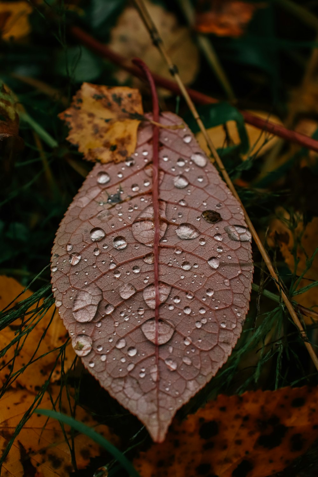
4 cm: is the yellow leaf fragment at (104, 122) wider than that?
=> No.
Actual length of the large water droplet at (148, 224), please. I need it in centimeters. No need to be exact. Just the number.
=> 1
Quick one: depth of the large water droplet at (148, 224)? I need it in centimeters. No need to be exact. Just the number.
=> 11
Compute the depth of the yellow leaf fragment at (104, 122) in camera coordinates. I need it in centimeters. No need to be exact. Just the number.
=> 12
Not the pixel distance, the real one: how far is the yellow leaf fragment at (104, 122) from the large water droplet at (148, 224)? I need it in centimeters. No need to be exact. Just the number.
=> 3
